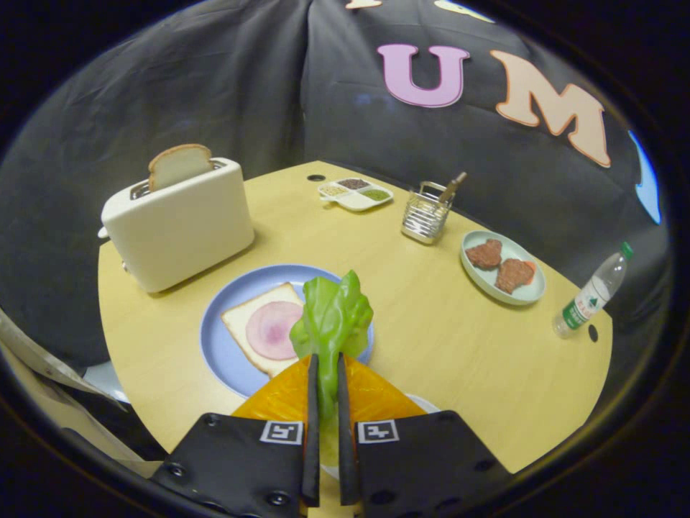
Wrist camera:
**Question:** Which one is more distant from the lens: the metal utensil holder located at [425, 216] or the yellow table located at [440, 338]?
**Answer:** the metal utensil holder

**Question:** Depth reading at the pale green plate located at [476, 277]?
**Answer:** approximately 356 mm

**Question:** Range to the white toaster located at [179, 224]?
**Answer:** approximately 255 mm

**Question:** Order the leafy greens located at [333, 316] and the blue plate located at [218, 353] by distance to the camera: which is closest?
**Answer:** the leafy greens

**Question:** Which of the point at [225, 262] and the divided condiment dish located at [355, 193] is at the greater distance from the camera?
**Answer:** the divided condiment dish located at [355, 193]

